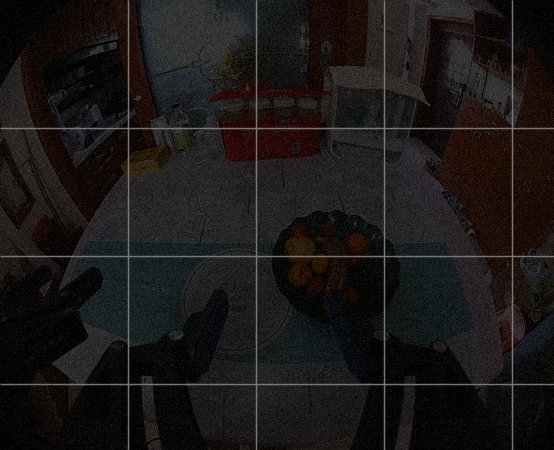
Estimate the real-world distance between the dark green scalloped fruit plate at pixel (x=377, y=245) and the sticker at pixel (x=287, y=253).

7 inches

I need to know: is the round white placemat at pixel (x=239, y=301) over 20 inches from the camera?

nope

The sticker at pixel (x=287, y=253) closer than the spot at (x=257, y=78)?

yep

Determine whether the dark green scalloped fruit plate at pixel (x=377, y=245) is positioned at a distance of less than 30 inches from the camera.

yep

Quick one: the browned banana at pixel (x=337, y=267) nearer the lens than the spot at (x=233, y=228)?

yep

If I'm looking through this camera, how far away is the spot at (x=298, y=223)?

17 inches

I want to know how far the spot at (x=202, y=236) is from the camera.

18 inches

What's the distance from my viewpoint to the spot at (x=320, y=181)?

22 inches

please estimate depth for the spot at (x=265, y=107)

19 inches

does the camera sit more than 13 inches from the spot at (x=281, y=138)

yep

